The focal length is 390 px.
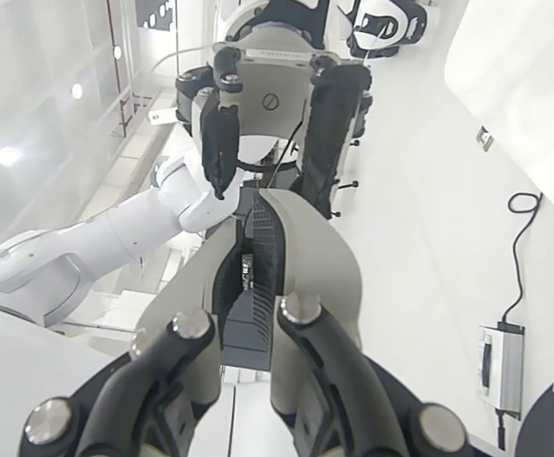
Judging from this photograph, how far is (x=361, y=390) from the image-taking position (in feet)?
0.245

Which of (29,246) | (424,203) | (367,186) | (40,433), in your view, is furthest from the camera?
(367,186)

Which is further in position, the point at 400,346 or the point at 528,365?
the point at 400,346

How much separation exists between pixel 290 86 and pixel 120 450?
7.54 inches

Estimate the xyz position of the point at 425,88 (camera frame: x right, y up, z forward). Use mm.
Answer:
(868, 840, 2348)

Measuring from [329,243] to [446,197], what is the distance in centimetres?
201.1

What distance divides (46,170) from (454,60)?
6.305 m

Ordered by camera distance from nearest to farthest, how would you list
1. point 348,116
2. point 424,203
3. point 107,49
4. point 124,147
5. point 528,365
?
1. point 348,116
2. point 528,365
3. point 424,203
4. point 107,49
5. point 124,147

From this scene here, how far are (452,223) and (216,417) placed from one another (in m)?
1.740

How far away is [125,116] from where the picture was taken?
712.0 centimetres

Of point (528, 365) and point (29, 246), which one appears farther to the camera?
point (528, 365)

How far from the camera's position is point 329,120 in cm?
18.3

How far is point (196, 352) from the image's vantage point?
8.4cm

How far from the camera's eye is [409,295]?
7.212 ft

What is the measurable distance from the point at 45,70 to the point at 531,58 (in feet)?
21.011

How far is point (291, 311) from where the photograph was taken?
0.086 meters

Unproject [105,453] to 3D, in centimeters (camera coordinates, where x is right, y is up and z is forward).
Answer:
(-2.8, -3.7, 6.2)

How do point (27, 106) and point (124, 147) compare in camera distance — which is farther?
point (124, 147)

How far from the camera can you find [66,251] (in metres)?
0.532

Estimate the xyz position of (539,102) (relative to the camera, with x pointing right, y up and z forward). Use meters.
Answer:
(0.256, 0.125, 0.400)

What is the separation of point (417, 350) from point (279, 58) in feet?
6.769

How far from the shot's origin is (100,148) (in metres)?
6.505

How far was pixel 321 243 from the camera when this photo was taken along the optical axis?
103mm
